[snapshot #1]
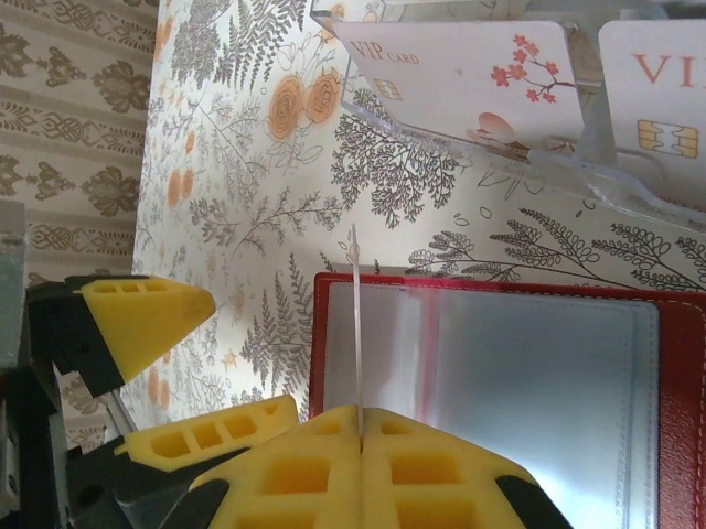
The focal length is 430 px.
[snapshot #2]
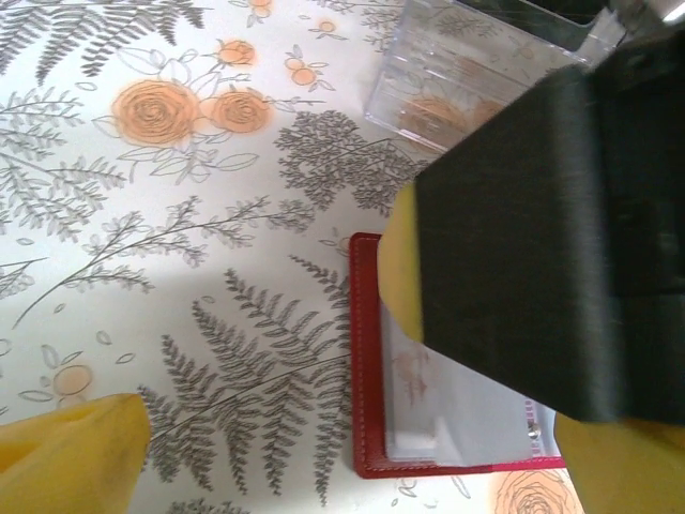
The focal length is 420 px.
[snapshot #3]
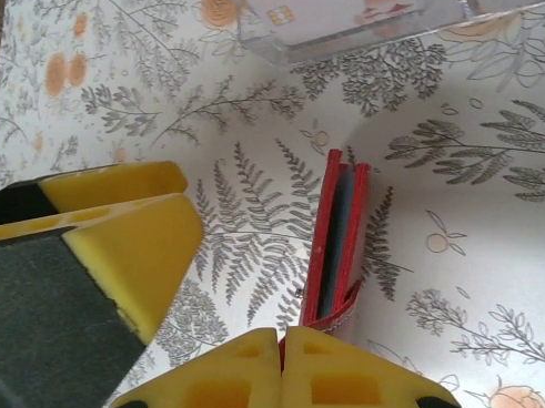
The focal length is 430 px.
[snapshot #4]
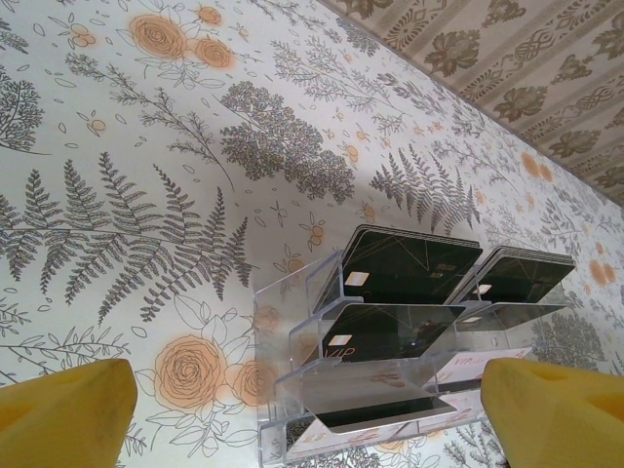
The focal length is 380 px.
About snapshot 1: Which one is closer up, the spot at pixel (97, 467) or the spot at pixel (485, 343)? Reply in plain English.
The spot at pixel (97, 467) is the nearer one.
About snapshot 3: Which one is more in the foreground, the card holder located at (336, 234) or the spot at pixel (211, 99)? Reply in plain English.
The card holder located at (336, 234) is nearer.
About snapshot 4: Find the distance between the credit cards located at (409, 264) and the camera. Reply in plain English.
Estimated at 191 millimeters.
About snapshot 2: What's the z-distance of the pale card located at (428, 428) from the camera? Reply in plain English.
It's 168 millimeters away.
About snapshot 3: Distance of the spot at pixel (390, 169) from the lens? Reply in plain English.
I'd estimate 191 millimeters.
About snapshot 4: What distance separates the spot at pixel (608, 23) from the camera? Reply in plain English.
It's about 432 millimeters away.
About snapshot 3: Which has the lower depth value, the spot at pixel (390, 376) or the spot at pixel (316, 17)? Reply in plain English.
The spot at pixel (390, 376) is the nearer one.
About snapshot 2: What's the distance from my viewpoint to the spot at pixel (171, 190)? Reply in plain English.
Roughly 194 millimeters.
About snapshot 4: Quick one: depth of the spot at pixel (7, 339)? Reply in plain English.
It's roughly 177 millimeters from the lens.
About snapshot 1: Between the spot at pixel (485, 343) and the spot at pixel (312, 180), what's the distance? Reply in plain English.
133 millimeters or so.
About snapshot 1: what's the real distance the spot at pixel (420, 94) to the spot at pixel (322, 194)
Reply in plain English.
I'd say 97 millimeters.
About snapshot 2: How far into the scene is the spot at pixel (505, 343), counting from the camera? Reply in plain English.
Maybe 75 millimeters.
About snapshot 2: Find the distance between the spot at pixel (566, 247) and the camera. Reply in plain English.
The camera is 68 millimeters from the spot at pixel (566, 247).
